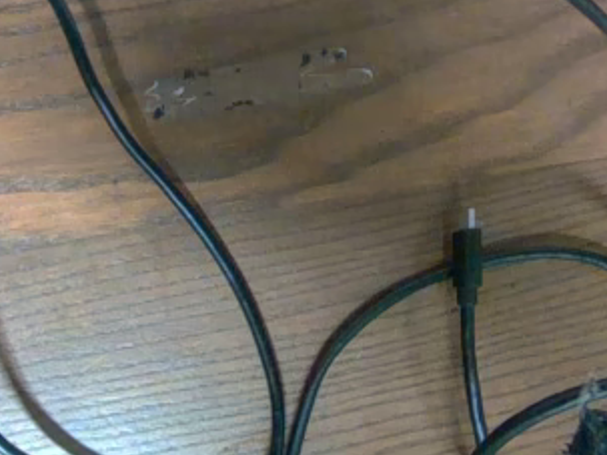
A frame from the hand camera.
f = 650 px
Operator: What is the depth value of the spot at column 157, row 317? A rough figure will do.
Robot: 22 centimeters
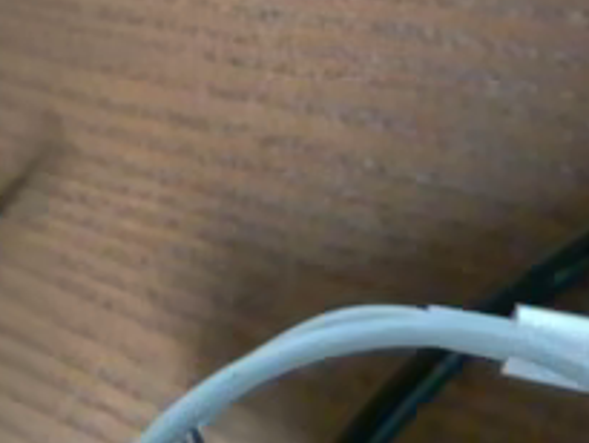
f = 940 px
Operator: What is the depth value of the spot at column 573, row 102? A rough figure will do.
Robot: 11 centimeters
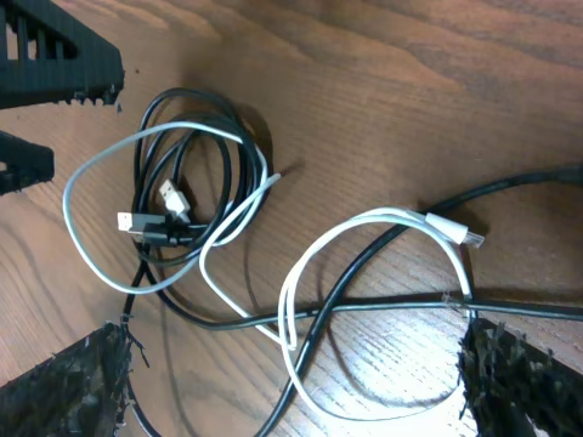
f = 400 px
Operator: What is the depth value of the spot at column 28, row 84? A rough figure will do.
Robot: 10 centimeters
